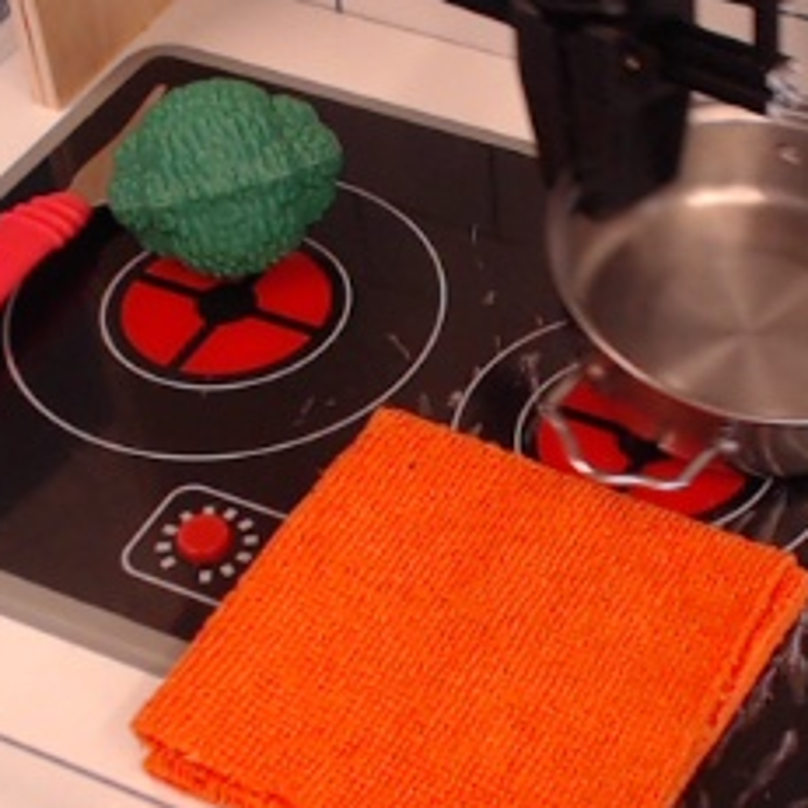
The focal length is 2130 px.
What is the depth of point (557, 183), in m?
0.501
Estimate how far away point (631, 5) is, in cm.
46.5
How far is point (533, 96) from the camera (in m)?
0.489
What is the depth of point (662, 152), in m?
0.499
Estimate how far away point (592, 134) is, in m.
0.482
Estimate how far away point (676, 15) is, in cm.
46.8
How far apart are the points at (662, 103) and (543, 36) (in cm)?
3.3
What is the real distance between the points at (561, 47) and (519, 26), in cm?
1.1
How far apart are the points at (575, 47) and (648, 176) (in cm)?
3.5
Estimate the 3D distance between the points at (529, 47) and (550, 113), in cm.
1.6
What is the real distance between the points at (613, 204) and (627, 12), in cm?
4.7
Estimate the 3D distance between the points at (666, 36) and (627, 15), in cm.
1.0
